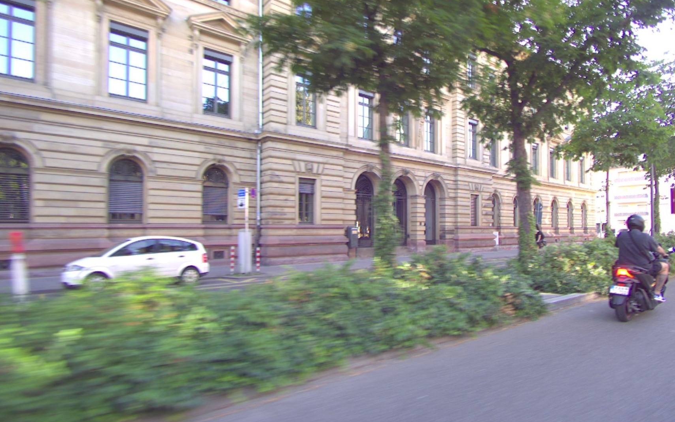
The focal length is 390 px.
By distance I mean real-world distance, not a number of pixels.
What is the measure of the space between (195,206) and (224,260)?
2521 mm

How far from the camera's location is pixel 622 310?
19.9 feet

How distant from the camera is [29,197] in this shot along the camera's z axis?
1384cm

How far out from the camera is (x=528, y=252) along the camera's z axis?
10.8 meters

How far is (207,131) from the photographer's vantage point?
17.0m

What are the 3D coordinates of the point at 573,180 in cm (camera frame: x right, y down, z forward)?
(2487, -305, 3982)

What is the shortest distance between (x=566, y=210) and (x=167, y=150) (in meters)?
38.3

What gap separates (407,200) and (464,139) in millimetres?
6609

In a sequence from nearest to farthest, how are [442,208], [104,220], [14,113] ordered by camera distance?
[14,113]
[104,220]
[442,208]

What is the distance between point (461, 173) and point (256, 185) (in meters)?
14.8

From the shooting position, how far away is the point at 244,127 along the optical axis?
18214mm

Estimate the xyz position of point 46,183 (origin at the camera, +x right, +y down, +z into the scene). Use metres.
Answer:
(-9.89, -0.89, 13.79)

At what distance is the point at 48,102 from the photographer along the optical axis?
13.6m

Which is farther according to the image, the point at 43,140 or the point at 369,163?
the point at 369,163

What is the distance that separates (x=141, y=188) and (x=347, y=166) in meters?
9.71

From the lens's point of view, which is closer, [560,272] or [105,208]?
[560,272]

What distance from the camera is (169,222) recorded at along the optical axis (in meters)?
16.0

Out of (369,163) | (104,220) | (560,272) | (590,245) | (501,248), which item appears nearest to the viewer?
(560,272)

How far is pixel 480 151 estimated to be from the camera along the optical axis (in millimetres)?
27947

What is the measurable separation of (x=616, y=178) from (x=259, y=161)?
64808 millimetres

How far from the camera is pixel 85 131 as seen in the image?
14.5 m

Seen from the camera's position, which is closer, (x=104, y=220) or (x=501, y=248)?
(x=104, y=220)

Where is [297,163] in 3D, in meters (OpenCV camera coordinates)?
(-1.86, -2.15, 18.68)
